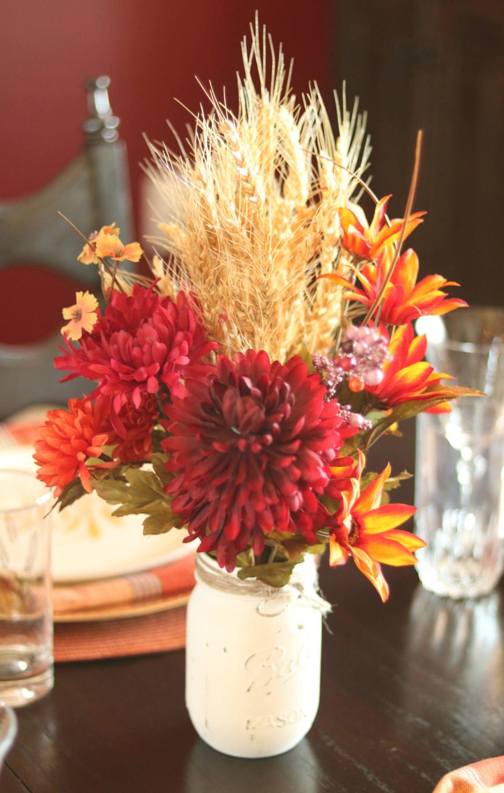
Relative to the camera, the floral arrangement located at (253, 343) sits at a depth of 0.86 m.
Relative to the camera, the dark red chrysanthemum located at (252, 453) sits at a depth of 0.76 m.
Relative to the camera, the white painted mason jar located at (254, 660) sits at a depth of 0.91 m.
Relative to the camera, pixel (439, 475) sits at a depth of 1.21 m.
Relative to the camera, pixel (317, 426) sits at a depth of 0.77 m.
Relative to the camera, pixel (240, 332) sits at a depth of 0.86 m.
